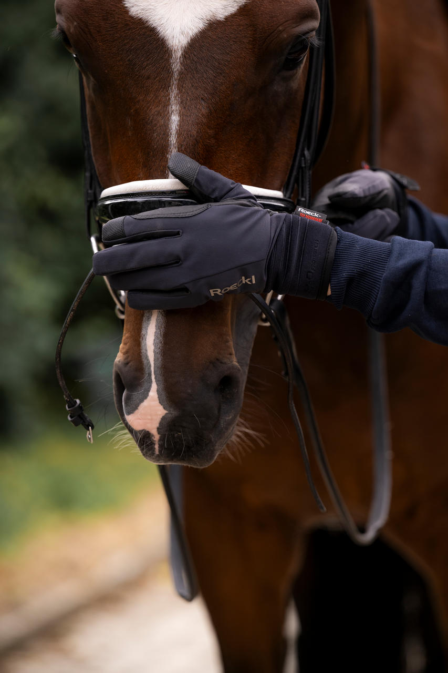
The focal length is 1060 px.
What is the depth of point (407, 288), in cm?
108.7
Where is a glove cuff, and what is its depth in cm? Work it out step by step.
Position in the image: (302, 256)
Endpoints: (294, 294), (313, 213)
Size in pixels = √((313 - 294)² + (294 - 213)²) = 83 px
Real size ≈ 8.4 cm
Depth = focal length × real size / size in pixels = 1060 × 8.4 / 83 = 107.3 cm
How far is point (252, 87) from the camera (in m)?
1.080
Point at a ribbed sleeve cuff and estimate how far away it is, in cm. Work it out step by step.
Position in the image: (357, 272)
Endpoints: (353, 307), (361, 237)
Size in pixels = √((361 - 353)² + (307 - 237)²) = 70 px
Real size ≈ 7.2 cm
Depth = focal length × real size / size in pixels = 1060 × 7.2 / 70 = 109.0 cm
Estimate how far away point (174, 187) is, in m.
1.058
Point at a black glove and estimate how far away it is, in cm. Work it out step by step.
Position in the image: (215, 246)
Endpoints: (93, 256), (333, 246)
Size in pixels = √((333 - 93)² + (256 - 246)²) = 240 px
Real size ≈ 23.6 cm
Depth = focal length × real size / size in pixels = 1060 × 23.6 / 240 = 104.2 cm
